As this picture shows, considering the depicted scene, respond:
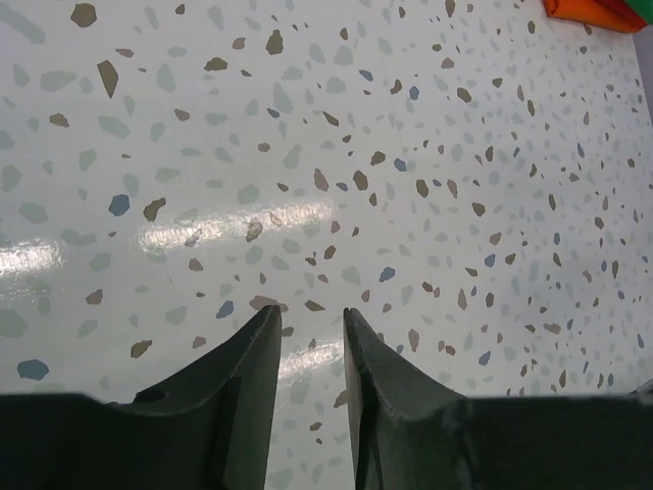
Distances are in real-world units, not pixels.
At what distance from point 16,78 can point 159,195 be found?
11.0cm

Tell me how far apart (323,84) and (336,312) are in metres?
0.203

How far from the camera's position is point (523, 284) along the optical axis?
0.446m

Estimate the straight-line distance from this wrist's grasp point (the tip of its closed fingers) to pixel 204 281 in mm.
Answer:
167

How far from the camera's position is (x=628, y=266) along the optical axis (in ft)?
1.794

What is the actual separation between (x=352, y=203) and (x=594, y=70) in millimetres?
462

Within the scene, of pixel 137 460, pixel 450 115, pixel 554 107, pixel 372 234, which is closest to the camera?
pixel 137 460

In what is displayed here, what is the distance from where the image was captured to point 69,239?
256 mm

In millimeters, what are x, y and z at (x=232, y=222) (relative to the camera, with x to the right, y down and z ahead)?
(-77, -20, 305)

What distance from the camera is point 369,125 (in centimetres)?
37.3

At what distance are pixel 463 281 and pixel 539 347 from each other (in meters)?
0.134

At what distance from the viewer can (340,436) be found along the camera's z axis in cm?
32.6

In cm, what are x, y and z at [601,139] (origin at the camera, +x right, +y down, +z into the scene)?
(37.5, -15.2, 55.0)

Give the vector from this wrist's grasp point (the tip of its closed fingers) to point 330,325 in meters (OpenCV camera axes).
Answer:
(0.006, 0.040, 0.185)

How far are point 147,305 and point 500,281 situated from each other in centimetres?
34.7

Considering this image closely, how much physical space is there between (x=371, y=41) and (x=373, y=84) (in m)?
0.044

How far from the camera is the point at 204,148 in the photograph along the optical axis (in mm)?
301

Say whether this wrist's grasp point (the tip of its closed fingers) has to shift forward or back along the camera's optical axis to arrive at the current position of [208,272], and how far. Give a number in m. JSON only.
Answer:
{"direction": "forward", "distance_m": 0.145}

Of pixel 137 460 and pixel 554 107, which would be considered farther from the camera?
pixel 554 107

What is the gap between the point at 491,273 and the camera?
42.5cm

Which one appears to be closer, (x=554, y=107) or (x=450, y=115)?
(x=450, y=115)

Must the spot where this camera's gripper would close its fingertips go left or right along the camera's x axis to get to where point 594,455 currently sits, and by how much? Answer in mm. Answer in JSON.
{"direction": "right", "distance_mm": 29}

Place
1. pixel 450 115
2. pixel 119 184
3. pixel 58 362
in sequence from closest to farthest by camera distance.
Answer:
1. pixel 58 362
2. pixel 119 184
3. pixel 450 115

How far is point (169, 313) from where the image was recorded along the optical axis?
0.278 meters

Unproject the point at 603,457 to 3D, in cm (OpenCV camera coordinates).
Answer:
(2.1, 1.6, 3.1)

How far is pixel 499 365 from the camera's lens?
16.39 inches

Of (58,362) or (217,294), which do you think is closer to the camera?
(58,362)
